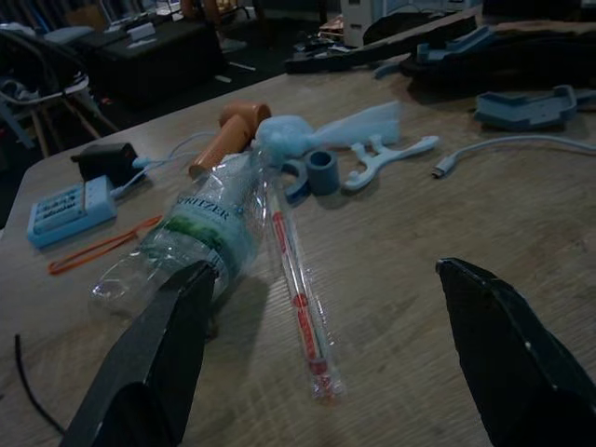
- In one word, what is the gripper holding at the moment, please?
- Nothing
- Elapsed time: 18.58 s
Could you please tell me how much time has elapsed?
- 18.58 seconds
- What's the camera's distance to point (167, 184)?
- 41.3 centimeters
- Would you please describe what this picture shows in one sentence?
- Two dark gripper fingers reach over a dimly lit wooden surface scattered with a clear plastic bottle, a thin wrapped stick with red markings, a cable and various blue and orange items.
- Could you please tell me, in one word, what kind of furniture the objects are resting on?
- Table
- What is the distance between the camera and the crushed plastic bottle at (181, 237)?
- 23.6 centimeters
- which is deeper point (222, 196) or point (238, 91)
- Point (238, 91)
